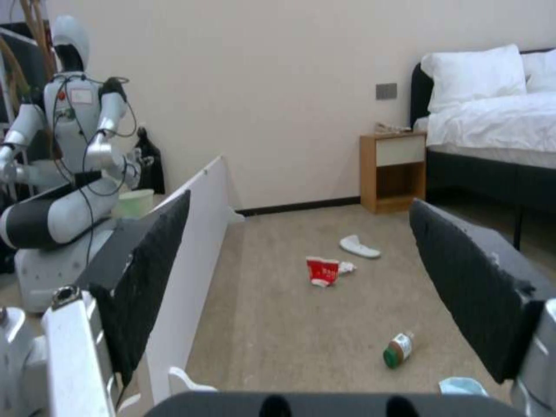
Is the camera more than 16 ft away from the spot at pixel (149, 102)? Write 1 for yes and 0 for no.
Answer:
0
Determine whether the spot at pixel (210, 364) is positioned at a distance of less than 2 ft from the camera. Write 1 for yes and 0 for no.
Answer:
0
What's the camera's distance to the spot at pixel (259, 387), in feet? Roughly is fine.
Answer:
around 3 ft
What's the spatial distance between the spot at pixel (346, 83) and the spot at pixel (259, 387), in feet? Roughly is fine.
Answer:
around 6 ft
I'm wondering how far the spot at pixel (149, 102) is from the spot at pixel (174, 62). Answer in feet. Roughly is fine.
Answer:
around 1 ft
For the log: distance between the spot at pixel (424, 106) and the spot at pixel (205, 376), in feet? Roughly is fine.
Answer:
around 7 ft
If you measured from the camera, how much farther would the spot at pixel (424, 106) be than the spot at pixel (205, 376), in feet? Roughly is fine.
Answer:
around 4 ft
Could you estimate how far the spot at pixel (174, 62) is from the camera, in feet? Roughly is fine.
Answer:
around 7 ft
